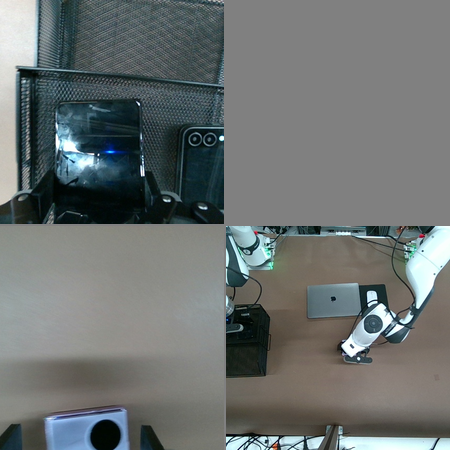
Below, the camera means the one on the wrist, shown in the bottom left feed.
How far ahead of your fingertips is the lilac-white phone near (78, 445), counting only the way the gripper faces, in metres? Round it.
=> Around 0.01 m forward.
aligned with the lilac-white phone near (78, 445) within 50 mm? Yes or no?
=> Yes
